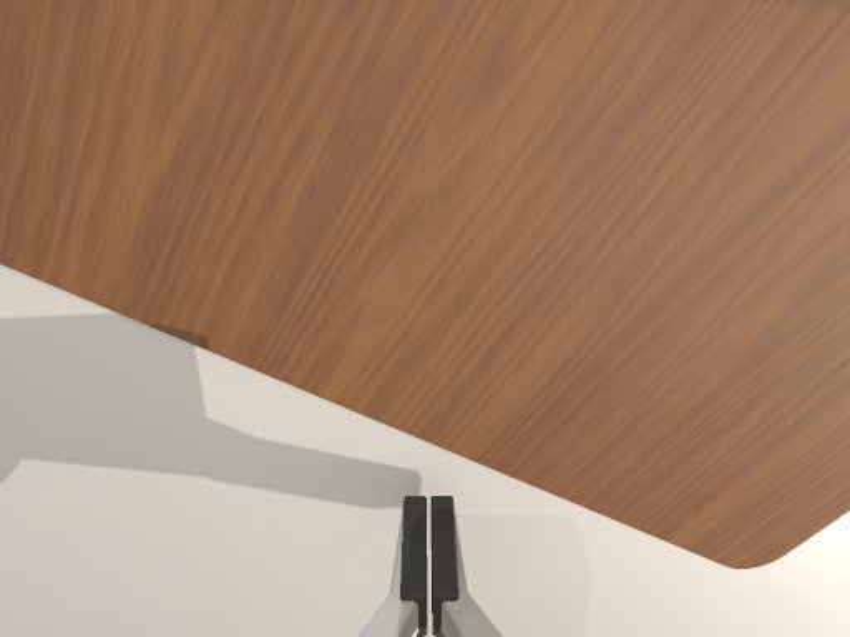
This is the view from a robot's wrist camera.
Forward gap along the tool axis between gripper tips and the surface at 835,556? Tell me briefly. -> Estimated 11 mm.
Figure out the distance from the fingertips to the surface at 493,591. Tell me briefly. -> Something like 46 mm.
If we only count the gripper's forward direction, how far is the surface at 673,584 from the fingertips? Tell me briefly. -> The surface at 673,584 is 10 mm ahead.
